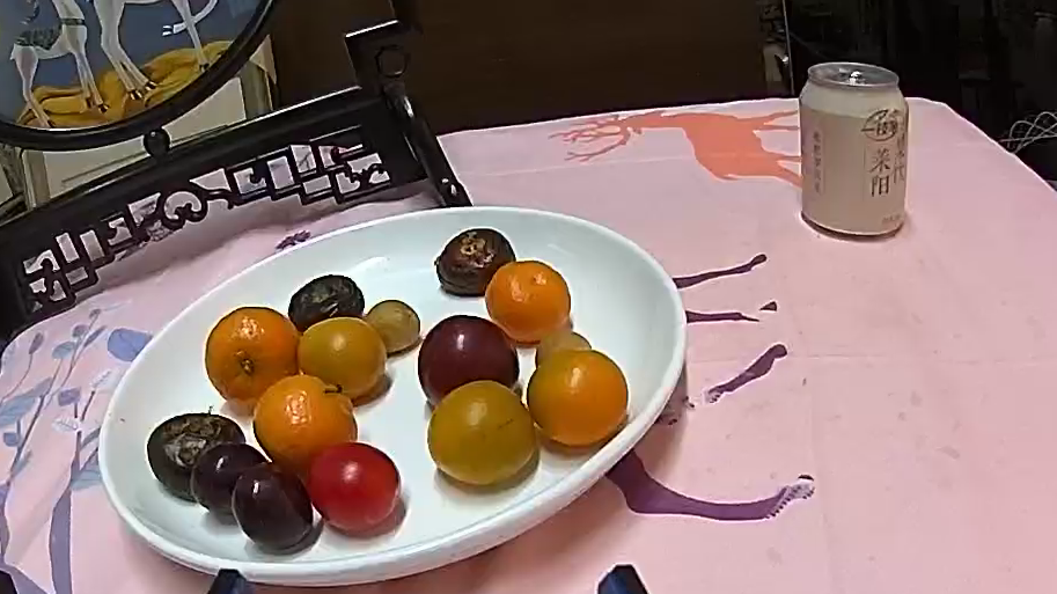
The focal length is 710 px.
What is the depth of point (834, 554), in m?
0.200
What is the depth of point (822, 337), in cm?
28.1
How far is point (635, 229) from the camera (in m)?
0.398
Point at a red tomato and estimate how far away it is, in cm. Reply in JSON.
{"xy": [352, 486], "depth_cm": 23.9}
